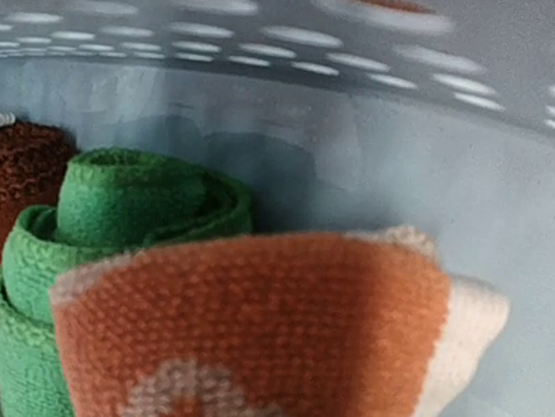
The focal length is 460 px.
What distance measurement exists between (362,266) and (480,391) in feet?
0.222

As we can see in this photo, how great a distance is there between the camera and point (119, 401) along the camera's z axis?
0.156 feet

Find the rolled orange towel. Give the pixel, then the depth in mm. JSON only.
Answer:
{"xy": [255, 391], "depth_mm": 48}

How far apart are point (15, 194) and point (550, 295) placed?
142 mm

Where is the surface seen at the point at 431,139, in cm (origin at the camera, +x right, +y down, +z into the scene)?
(3.3, -1.5, 9.4)

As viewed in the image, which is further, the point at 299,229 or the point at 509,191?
the point at 299,229

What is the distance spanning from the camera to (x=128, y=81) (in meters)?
0.139

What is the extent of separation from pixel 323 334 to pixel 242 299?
1.0cm

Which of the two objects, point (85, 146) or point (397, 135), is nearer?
point (397, 135)

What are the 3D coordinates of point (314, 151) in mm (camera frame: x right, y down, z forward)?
(9, -14, 109)

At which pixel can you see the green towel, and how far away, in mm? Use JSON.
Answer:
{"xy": [120, 218], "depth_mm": 85}

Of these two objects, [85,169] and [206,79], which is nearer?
[85,169]

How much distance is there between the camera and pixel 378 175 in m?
0.102

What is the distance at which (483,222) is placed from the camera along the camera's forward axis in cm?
9.0

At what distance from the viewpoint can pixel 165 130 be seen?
0.134m

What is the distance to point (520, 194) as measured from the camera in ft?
0.279

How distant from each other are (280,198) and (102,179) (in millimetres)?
48

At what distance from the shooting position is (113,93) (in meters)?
0.144

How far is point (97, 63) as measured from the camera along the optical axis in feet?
0.474
